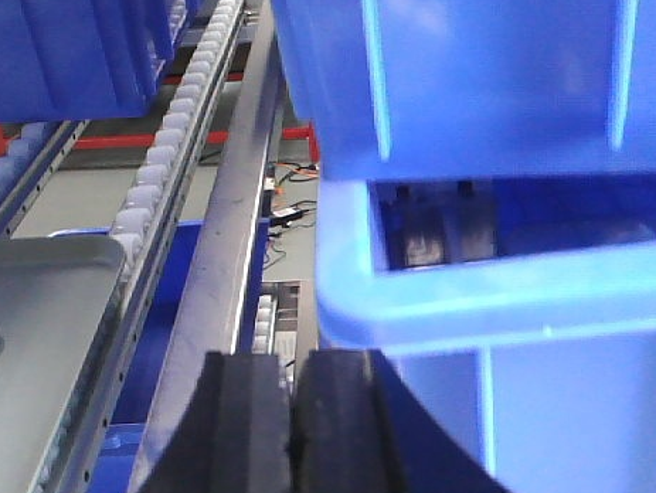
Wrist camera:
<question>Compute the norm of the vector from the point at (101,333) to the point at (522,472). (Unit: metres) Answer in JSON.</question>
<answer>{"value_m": 0.279}</answer>
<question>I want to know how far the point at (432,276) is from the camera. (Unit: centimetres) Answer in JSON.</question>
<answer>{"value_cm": 17.7}</answer>
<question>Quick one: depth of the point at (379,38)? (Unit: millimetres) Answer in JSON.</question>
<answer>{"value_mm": 198}</answer>
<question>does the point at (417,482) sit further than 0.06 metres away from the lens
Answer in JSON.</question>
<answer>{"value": true}</answer>
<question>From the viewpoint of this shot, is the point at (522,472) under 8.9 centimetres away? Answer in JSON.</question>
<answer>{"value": false}</answer>
